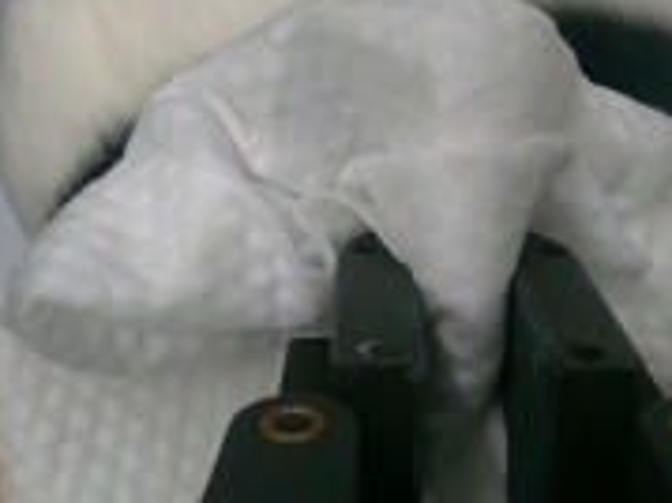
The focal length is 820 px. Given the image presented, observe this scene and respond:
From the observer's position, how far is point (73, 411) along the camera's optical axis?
11.7cm

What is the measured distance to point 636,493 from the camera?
6.6cm

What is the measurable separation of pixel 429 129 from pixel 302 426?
43mm

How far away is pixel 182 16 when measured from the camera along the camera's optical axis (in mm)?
144

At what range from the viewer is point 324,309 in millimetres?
107

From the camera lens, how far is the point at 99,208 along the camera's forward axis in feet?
0.348

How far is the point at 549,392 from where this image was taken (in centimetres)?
7.4

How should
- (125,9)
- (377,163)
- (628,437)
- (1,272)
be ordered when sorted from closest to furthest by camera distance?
(628,437), (377,163), (125,9), (1,272)

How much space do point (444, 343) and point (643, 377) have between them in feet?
0.085

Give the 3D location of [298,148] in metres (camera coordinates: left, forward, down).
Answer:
(0.005, 0.108, -0.014)

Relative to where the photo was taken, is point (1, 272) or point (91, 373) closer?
point (91, 373)

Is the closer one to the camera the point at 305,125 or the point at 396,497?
the point at 396,497

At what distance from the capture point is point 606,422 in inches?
2.86

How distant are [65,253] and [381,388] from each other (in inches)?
1.82

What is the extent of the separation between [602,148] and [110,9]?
0.294 ft

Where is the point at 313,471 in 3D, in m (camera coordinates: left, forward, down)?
(0.002, 0.065, 0.017)

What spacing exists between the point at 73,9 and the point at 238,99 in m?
0.055

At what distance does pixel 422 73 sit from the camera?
98 millimetres

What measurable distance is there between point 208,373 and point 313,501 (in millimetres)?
54

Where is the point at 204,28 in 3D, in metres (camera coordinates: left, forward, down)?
(0.023, 0.143, -0.039)

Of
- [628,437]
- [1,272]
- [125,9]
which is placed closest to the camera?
[628,437]

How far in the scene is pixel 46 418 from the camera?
0.117m
